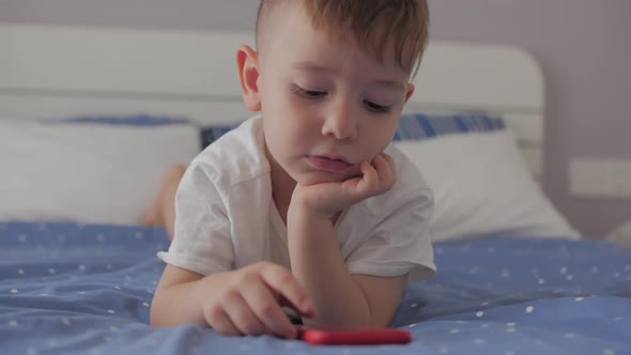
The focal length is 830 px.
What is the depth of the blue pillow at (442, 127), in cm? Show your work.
Edge pixels: (397, 127), (503, 120)
Physical size ~ 29.3 cm
Size in pixels = sqrt((503 - 397)**2 + (127 - 120)**2) = 106 px
Distance from the camera = focal length * physical size / size in pixels = 830 * 29.3 / 106 = 229.4 cm
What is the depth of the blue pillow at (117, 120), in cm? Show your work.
Edge pixels: (43, 120), (190, 120)
Physical size ~ 39.6 cm
Size in pixels = 190 - 43 = 147 px
Distance from the camera = focal length * physical size / size in pixels = 830 * 39.6 / 147 = 223.6 cm
